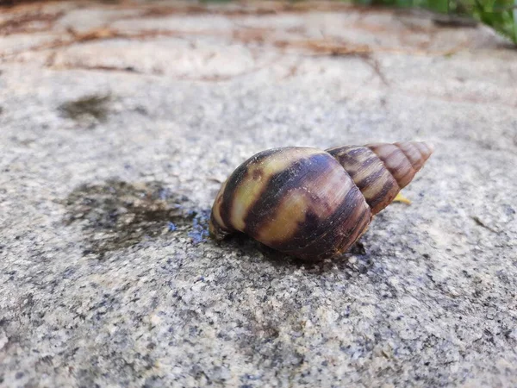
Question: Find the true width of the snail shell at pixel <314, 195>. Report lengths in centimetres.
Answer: Looks like 3.2 centimetres.

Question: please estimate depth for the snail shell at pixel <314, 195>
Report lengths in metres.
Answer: 0.186 metres from the camera.

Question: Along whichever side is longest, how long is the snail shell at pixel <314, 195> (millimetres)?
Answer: Maybe 66 millimetres.

